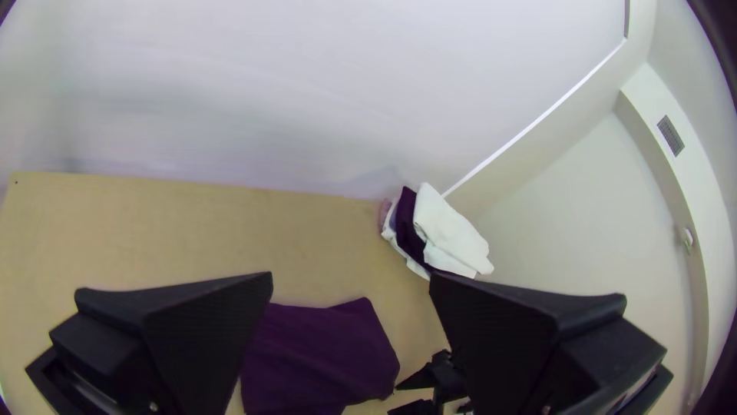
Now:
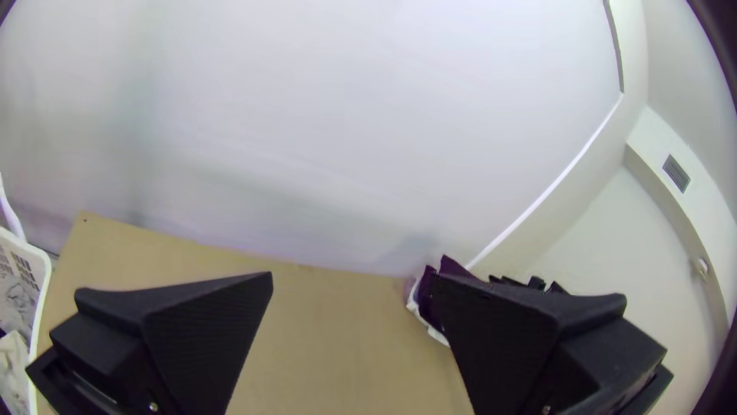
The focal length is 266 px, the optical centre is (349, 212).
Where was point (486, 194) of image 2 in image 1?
[472, 113]
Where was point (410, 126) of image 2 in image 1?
[387, 21]
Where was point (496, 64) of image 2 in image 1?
out of view
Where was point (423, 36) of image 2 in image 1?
out of view
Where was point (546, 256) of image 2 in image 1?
[525, 188]
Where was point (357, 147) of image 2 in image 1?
[319, 44]
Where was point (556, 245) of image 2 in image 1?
[538, 178]
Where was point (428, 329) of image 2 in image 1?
[407, 261]
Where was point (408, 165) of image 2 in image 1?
[383, 69]
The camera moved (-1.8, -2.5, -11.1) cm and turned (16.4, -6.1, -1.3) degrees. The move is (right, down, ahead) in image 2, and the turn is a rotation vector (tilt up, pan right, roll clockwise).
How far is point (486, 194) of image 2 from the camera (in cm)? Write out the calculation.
Match in image 1: (472, 113)
Lens distortion: too large to triangulate
Depth by eye ≈ 83.2 cm
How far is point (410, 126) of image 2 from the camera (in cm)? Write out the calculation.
Match in image 1: (387, 21)
Lens distortion: too large to triangulate
Depth by eye ≈ 56.4 cm
